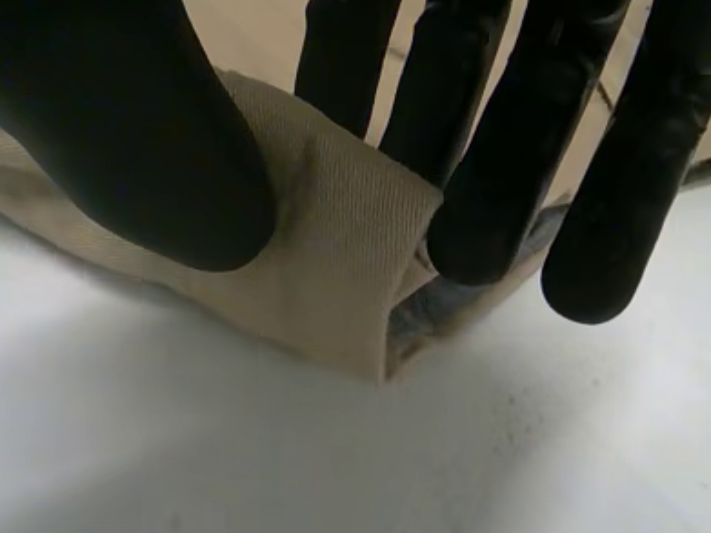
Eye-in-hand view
ok so the point at (628, 439) and the point at (631, 195), which one is further away from the camera in this shot -> The point at (628, 439) is farther.
ok so the point at (697, 384) and the point at (530, 122), which one is further away from the camera in this shot -> The point at (697, 384) is farther.
ok so the point at (497, 195) and the point at (653, 532), which one is further away from the camera in this shot -> The point at (653, 532) is farther.
I need the actual distance from the point at (653, 532) to the point at (530, 122), not the on-screen one. Round it. -> Around 9 cm.
What depth does the camera see the point at (484, 510) at? Round it. -> I'd estimate 14 cm.
What is the direct line distance between the point at (484, 510) and the point at (497, 195)? Round it. -> approx 6 cm
What distance separates the point at (631, 195) from the point at (697, 384)? Round it. -> approx 11 cm
